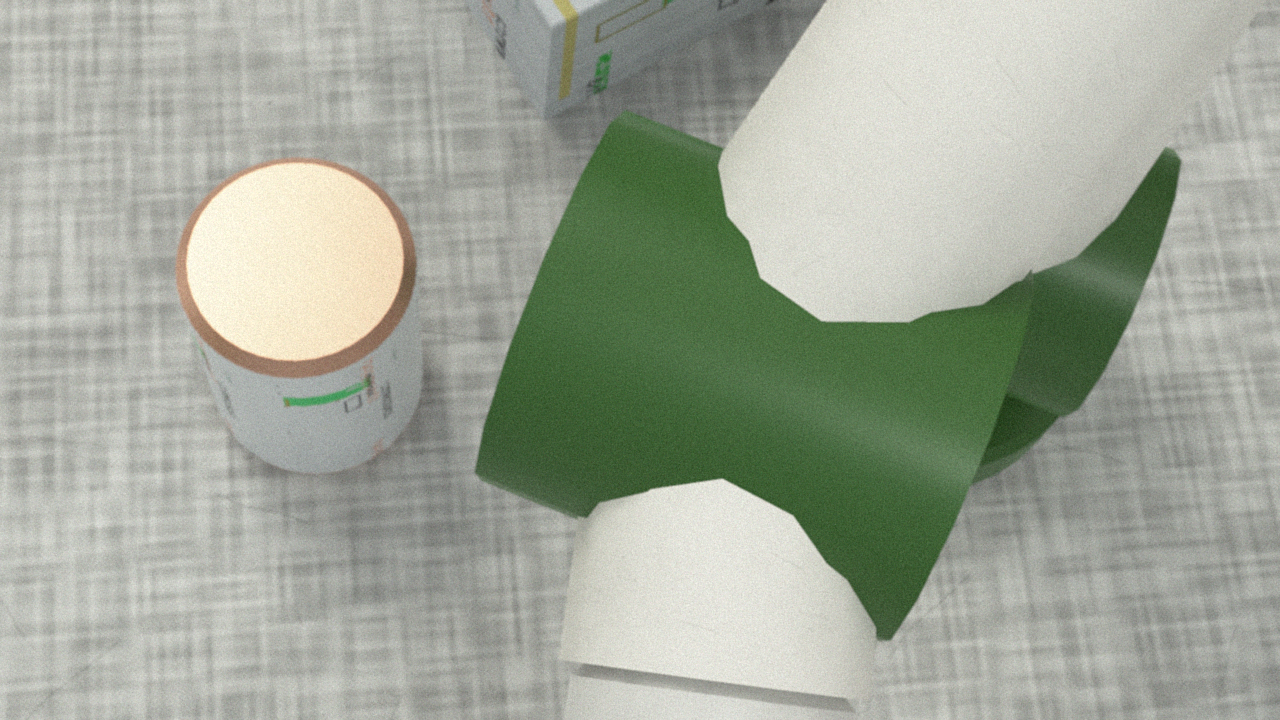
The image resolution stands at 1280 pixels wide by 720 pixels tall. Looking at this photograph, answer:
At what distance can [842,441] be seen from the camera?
0.41m

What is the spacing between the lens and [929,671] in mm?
693

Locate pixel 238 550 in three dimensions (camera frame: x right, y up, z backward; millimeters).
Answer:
(-140, -66, -687)

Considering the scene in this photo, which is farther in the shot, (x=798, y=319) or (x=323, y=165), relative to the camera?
(x=323, y=165)

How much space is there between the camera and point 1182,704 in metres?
0.70

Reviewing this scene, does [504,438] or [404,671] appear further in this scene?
[404,671]

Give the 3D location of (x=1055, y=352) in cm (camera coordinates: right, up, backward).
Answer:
(12.7, 0.2, -60.4)

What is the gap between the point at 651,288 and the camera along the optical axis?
1.354 ft

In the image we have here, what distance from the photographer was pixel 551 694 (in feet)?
2.23

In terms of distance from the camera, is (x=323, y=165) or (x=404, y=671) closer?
(x=323, y=165)

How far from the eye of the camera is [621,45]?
73.3cm

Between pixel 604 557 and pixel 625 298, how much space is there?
0.192 ft

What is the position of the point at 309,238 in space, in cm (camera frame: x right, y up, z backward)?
(-10.2, 3.8, -61.1)

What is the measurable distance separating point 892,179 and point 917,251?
0.64 inches

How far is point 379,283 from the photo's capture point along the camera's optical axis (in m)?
0.61

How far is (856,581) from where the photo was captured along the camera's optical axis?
0.42 meters

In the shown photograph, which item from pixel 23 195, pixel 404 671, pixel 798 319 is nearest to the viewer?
pixel 798 319

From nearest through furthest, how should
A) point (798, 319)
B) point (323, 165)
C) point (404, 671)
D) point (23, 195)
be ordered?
point (798, 319) < point (323, 165) < point (404, 671) < point (23, 195)

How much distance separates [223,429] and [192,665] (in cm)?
8.5

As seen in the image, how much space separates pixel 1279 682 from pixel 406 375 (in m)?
0.33

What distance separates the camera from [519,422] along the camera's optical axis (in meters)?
0.42

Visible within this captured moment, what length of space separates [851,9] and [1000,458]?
0.31m

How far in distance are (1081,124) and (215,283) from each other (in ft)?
0.98
